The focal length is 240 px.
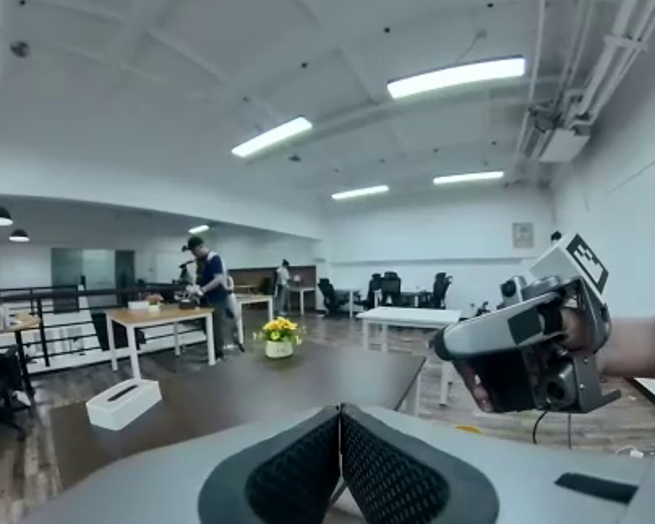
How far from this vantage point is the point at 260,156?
4697mm

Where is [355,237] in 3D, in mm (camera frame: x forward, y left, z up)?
(6693, -774, 672)

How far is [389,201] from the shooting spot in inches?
244.05

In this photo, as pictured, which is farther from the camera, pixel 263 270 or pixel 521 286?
pixel 263 270

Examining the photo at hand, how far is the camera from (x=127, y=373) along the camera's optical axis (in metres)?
2.344

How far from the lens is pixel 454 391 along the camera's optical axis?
207.1 centimetres

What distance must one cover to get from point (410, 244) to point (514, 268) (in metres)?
2.508

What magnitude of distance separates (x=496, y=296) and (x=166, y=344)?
6659 mm

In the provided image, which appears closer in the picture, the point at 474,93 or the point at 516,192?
the point at 474,93

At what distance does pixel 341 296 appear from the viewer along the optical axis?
651.9 cm

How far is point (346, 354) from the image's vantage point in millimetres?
1120

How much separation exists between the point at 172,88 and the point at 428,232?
572.2 centimetres

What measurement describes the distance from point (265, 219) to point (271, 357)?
15.489 feet

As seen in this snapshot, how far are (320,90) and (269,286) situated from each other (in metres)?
4.927

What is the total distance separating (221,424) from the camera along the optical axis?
21.18 inches

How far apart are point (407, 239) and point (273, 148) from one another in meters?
3.741

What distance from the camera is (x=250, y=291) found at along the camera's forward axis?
6877 millimetres

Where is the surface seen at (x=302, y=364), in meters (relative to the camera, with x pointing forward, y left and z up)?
(0.998, 0.110, -0.439)

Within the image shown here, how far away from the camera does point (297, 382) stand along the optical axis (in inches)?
32.10

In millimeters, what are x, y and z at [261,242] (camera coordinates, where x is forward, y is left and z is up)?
(7015, 1895, 577)

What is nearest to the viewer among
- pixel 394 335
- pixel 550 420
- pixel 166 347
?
pixel 550 420

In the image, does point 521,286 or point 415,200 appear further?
point 415,200

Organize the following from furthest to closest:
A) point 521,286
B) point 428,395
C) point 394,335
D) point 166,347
point 394,335
point 166,347
point 428,395
point 521,286
